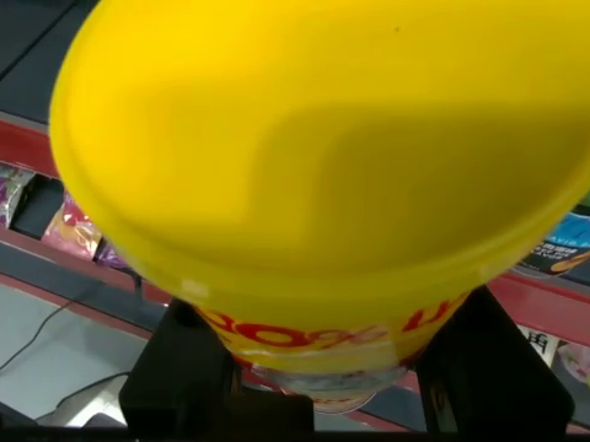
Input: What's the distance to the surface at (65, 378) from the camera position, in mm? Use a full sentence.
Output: From where the picture was taken, the surface at (65, 378) is about 1103 mm away.
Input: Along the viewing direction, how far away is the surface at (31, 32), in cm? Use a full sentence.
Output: The camera sees the surface at (31, 32) at a depth of 38 cm.
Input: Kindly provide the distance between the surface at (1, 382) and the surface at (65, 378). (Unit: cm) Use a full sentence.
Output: The 3D distance between the surface at (1, 382) and the surface at (65, 378) comes to 18 cm.
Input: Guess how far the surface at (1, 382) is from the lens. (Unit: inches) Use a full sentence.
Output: In this image, the depth of the surface at (1, 382) is roughly 44 in.
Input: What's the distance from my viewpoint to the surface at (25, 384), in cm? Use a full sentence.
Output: The distance from the camera to the surface at (25, 384) is 110 cm.
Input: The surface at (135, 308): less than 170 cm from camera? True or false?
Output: true
